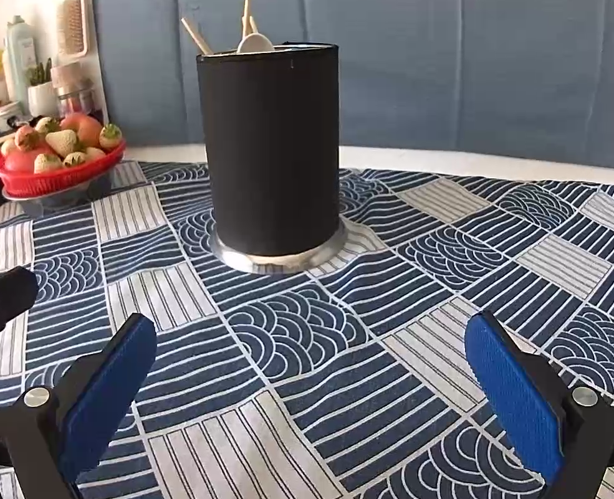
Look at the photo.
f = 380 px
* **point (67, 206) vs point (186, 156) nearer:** point (67, 206)
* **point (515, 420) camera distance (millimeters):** 78
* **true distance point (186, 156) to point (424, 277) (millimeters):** 416
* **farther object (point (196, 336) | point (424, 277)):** point (424, 277)
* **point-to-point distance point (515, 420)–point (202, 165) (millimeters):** 485
